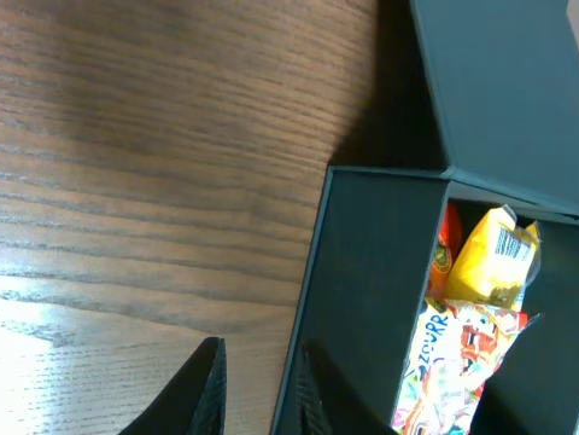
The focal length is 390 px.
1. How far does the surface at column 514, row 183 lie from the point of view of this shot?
0.198 m
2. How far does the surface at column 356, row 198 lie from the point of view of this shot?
0.216 m
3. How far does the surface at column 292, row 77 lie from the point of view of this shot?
0.214 m
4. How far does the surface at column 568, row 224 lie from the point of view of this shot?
0.304 m
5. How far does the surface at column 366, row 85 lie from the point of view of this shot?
0.241 m
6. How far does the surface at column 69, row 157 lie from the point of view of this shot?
0.164 m
